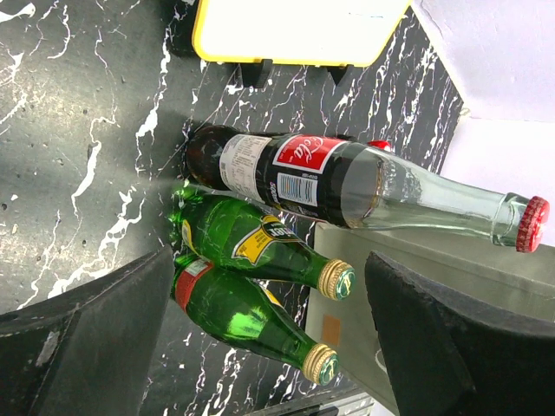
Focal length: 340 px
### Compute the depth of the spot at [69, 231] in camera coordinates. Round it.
Roughly 28 centimeters.

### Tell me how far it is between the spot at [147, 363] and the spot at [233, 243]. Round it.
Roughly 16 centimeters.

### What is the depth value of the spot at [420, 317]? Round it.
Roughly 9 centimeters.

